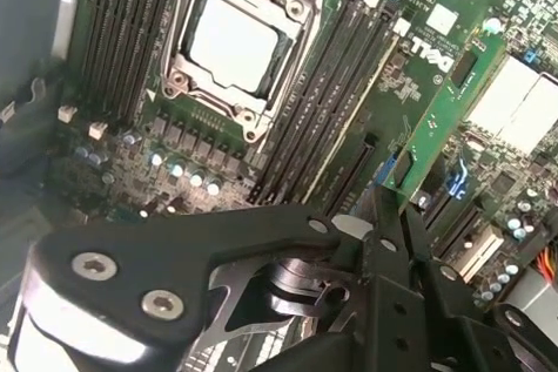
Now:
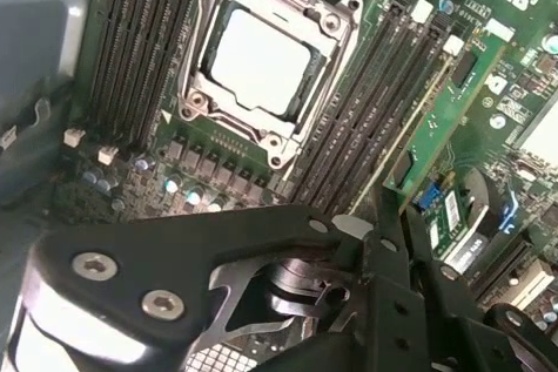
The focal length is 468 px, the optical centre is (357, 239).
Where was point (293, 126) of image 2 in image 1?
[264, 102]
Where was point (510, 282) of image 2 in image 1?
[465, 245]
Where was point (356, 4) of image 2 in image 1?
out of view
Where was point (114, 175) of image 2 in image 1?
[104, 150]
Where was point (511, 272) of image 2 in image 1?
[466, 236]
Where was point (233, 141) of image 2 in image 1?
[211, 117]
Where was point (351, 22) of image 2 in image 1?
[314, 8]
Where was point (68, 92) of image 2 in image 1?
[61, 73]
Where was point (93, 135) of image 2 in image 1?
[84, 112]
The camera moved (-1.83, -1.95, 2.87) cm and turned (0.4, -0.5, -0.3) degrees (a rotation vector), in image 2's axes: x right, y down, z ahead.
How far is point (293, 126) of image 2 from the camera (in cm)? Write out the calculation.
Match in image 1: (264, 102)
Lens distortion: small
Corrected for the turn = (264, 102) rotated by (-0.4, 0.5, 0.3) degrees = (269, 105)
Parallax in x = 269 - 293 = -24 px
Pixels from centre = 269 - 357 = -88 px
Depth = (focal length * move right - pixels from centre * move ahead) / parallax = (468 * (-1.83) - (-88) * 2.87) / (-24) = (-856.44 - (-252.56)) / (-24) = -603.88 / (-24) = 25.2 cm
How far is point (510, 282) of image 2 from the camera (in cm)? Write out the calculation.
Match in image 1: (465, 245)
Lens distortion: small
Corrected for the turn = (465, 245) rotated by (-0.4, 0.5, 0.3) degrees = (469, 249)
Parallax in x = 469 - 510 = -41 px
Pixels from centre = 469 - 357 = 112 px
Depth = (focal length * move right - pixels from centre * move ahead) / parallax = (468 * (-1.83) - 112 * 2.87) / (-41) = (-856.44 - 321.44) / (-41) = -1177.88 / (-41) = 28.7 cm
